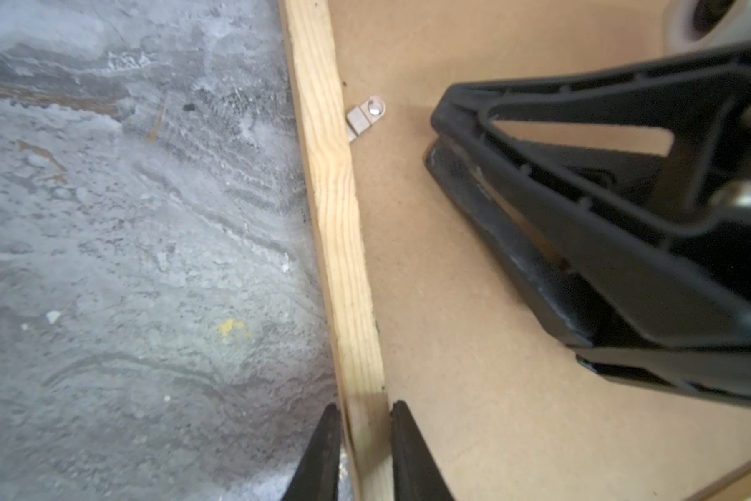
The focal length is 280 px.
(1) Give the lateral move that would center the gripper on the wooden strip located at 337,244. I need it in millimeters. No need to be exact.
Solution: left 8
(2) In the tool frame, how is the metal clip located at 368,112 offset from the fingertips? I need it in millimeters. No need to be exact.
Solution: right 3 / up 86 / forward 56
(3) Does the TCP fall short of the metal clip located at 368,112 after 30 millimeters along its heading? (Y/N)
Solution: Y.
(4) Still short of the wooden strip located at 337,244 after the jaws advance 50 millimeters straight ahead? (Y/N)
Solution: N.
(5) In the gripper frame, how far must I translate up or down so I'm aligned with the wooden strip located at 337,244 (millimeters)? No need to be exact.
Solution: up 51
